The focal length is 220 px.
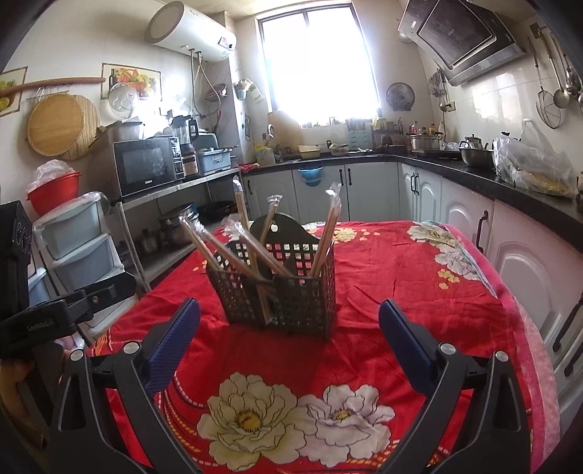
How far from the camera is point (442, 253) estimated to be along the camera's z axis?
1.357 ft

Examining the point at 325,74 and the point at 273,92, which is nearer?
the point at 325,74

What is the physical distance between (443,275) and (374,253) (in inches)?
6.52

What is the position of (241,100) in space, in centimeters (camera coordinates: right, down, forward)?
(-48.7, -140.9, 191.9)

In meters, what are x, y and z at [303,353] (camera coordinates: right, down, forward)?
(0.018, 0.149, 0.267)

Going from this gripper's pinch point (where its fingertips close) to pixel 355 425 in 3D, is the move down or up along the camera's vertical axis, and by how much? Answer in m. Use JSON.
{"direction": "down", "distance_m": 0.149}

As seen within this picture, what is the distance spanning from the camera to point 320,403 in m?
0.19

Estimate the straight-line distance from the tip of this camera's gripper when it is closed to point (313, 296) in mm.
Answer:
141

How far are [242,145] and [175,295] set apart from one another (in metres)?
1.88

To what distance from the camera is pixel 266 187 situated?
1.78 m

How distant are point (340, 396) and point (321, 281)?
137mm

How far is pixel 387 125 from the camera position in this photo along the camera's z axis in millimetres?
1738

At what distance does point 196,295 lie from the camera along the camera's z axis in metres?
0.43

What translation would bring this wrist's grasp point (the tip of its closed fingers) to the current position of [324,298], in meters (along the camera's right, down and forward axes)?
(0.040, 0.034, 0.131)

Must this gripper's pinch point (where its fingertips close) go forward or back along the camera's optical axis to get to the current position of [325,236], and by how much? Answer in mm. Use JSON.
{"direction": "forward", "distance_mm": 101}

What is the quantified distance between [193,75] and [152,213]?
4.017ft

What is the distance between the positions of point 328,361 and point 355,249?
303 millimetres

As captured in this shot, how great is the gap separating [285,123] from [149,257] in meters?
1.76

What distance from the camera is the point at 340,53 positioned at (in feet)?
5.52

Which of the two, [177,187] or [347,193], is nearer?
[177,187]

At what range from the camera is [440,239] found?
47.9 centimetres

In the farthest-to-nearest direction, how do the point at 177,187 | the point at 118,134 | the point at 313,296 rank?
the point at 177,187
the point at 118,134
the point at 313,296

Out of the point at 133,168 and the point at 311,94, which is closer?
the point at 133,168

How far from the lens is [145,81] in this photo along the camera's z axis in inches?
42.04

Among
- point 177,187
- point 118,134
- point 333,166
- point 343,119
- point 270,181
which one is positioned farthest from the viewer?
point 343,119

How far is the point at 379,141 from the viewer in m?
1.80

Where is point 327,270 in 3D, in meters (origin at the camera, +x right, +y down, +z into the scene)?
(0.045, 0.037, 0.268)
